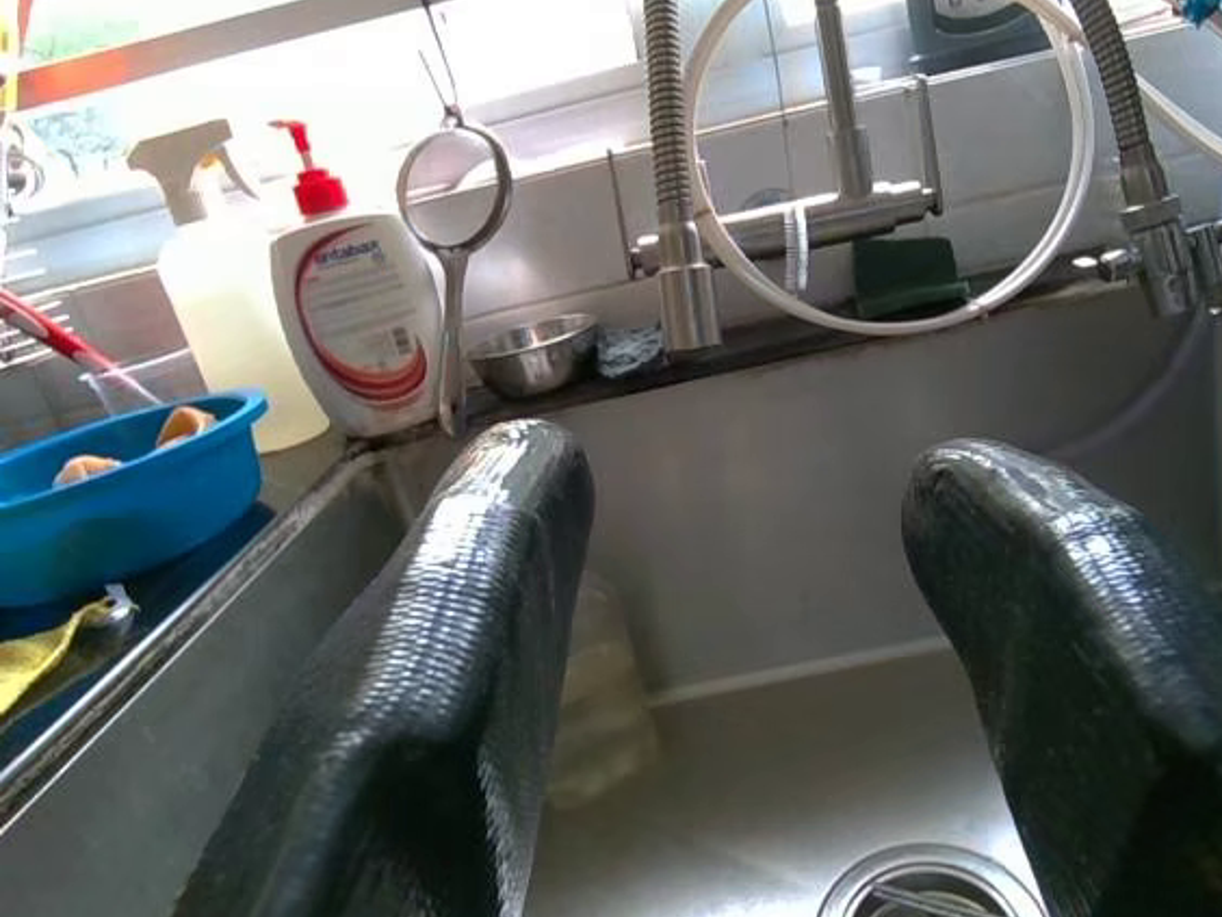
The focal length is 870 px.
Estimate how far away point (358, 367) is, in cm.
51.9
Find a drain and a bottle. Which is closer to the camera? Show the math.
Drain: at (960, 881), depth ≈ 42.3 cm
Bottle: at (213, 263), depth ≈ 52.6 cm
Depths: 42.3 < 52.6
Closer to the camera: drain
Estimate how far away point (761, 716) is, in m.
0.562
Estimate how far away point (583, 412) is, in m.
0.532
